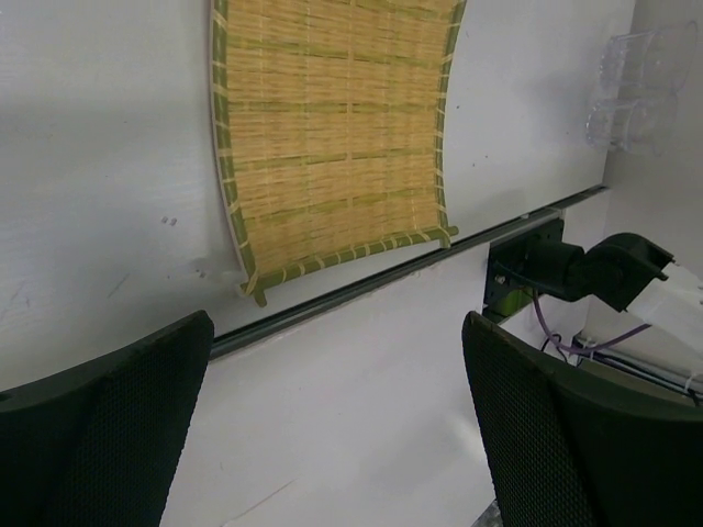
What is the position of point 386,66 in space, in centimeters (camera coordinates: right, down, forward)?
(2.5, -14.8, 31.7)

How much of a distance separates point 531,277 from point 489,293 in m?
0.062

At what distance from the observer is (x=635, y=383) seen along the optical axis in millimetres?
736

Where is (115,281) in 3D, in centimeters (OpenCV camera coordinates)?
(-12.7, 0.8, 23.0)

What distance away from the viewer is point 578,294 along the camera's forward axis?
0.488m

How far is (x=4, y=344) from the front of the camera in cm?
20.4

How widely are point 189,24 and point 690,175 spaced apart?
0.730 meters

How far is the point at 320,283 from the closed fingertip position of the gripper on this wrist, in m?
0.187

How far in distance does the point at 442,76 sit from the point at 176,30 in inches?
8.62

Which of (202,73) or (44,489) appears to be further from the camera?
(202,73)

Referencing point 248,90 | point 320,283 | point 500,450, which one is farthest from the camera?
point 320,283

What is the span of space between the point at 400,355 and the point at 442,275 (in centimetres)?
9.1

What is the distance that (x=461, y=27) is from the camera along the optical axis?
366mm

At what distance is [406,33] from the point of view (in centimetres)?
32.0

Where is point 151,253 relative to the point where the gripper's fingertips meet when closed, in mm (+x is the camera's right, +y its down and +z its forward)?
(-106, -25, 90)

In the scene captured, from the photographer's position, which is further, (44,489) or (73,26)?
(73,26)

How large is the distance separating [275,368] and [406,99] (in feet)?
0.759

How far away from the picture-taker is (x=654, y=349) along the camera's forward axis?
739mm

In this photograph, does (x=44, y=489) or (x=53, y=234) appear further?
(x=53, y=234)

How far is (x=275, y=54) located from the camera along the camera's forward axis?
0.254 meters

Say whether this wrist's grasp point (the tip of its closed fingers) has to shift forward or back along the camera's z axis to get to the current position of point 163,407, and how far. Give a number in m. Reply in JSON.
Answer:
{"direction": "back", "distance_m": 0.040}

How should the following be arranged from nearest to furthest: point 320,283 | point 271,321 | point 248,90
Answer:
point 248,90
point 271,321
point 320,283

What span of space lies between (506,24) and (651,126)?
0.321 m

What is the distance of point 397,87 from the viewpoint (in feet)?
1.084

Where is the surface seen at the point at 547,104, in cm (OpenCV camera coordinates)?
(23.2, -19.3, 50.7)

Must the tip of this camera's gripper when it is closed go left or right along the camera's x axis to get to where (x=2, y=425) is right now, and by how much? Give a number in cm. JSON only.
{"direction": "left", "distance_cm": 4.4}

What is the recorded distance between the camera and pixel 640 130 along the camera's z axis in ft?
1.929
